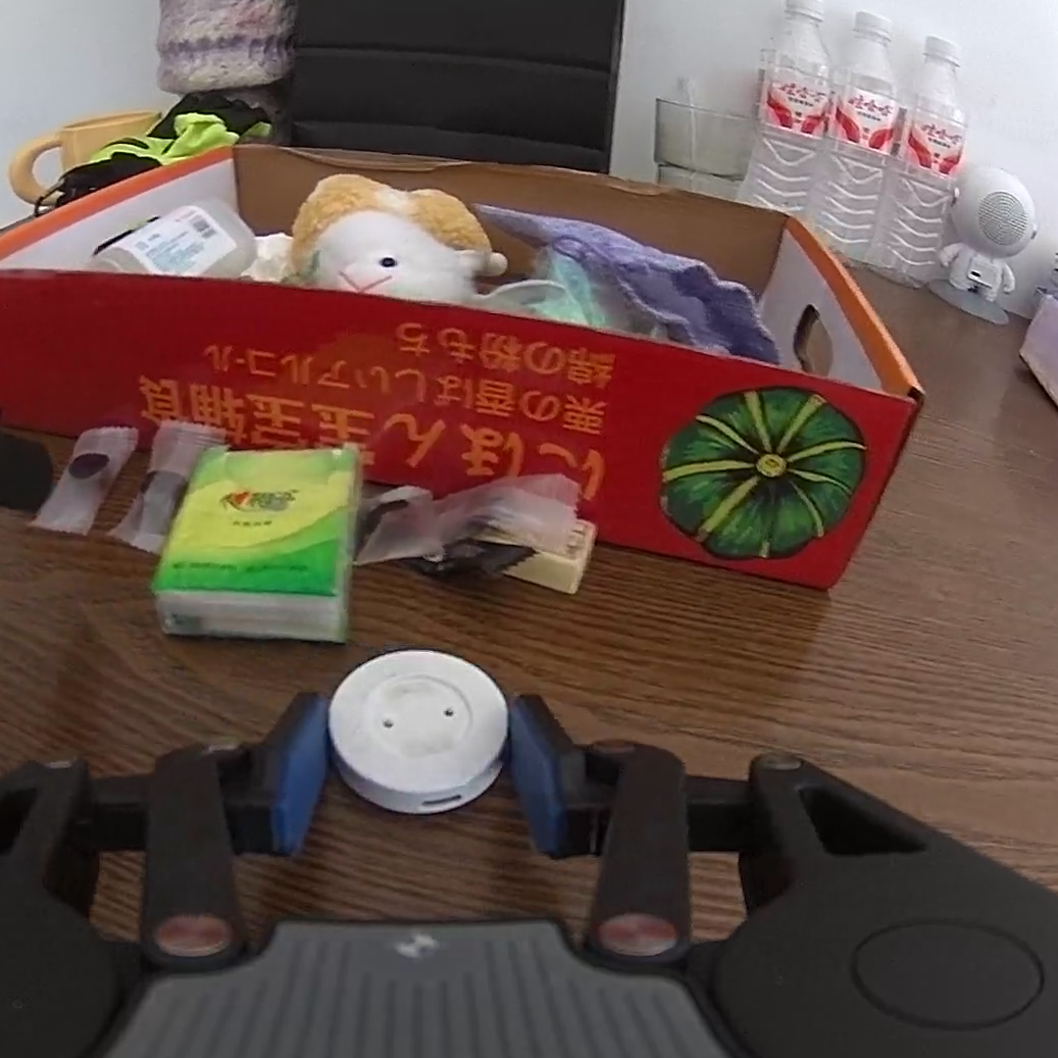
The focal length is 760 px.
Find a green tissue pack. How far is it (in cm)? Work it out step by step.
Position in the image: (260, 545)
Edge pixels: (167, 536), (353, 544)
Size in the image = √((353 - 167)² + (544 - 536)²) = 186 px
Physical size ≈ 5.0 cm
Depth = focal length · physical size / size in the image = 760 · 5.0 / 186 = 20.4 cm
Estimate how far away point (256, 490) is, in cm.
21.2
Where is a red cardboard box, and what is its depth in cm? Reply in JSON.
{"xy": [702, 457], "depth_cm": 20.0}
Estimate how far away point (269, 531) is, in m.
0.198
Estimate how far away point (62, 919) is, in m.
0.054
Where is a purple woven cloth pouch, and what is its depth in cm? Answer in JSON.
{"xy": [702, 310], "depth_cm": 22.8}
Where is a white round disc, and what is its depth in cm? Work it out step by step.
Position in the image: (418, 724)
Edge pixels: (417, 650), (417, 813)
Size in the image = 813 - 650 = 163 px
Physical size ≈ 3.3 cm
Depth = focal length · physical size / size in the image = 760 · 3.3 / 163 = 15.4 cm
